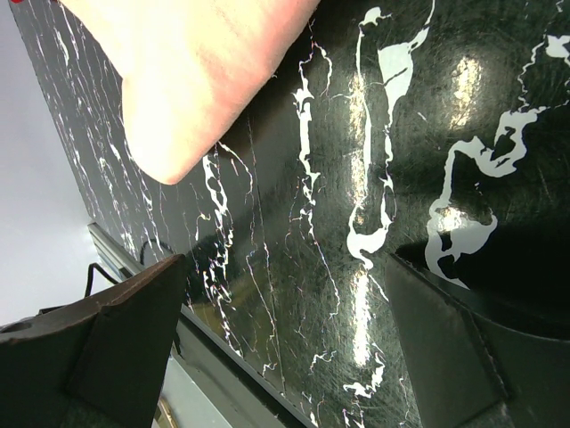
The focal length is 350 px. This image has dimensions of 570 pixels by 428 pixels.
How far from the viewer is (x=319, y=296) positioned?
0.20m

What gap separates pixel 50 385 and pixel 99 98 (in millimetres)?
383

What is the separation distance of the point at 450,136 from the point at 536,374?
3.02 inches

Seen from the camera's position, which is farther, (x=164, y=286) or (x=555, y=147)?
(x=164, y=286)

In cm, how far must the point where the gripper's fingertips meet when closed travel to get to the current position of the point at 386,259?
4.5

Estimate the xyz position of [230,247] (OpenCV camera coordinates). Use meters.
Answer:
(-0.044, 0.022, 0.265)

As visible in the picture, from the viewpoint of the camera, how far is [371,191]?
0.479 feet

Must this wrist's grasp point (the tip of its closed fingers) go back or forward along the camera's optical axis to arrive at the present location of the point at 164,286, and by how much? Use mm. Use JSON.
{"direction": "back", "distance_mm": 25}

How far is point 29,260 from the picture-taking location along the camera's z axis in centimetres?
69.5

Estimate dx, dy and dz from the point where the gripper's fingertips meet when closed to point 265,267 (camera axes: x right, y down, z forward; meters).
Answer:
(-0.014, 0.014, 0.087)

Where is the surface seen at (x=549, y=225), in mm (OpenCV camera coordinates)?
(77, 2, 102)

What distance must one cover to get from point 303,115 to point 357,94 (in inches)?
1.26

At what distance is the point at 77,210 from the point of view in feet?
2.37

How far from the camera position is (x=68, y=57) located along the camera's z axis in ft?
1.33

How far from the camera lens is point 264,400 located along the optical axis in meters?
0.33

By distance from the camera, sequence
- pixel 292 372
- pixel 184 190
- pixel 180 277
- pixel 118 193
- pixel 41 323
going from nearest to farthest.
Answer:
pixel 41 323
pixel 180 277
pixel 292 372
pixel 184 190
pixel 118 193

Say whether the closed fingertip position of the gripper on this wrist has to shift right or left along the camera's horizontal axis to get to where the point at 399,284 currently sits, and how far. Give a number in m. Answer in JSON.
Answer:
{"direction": "right", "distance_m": 0.044}

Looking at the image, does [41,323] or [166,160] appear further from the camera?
[166,160]

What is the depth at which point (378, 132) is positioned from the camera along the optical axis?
0.437 ft

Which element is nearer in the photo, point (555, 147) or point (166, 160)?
point (555, 147)

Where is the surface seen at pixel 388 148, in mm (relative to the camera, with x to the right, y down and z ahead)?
(38, -26, 133)

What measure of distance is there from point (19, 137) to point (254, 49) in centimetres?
68.7

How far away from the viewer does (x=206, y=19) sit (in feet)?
0.42

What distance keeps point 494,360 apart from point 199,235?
0.855 ft

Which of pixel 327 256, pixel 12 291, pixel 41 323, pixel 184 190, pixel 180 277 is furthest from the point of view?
pixel 12 291

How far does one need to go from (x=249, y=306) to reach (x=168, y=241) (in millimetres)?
143

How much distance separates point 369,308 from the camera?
174mm
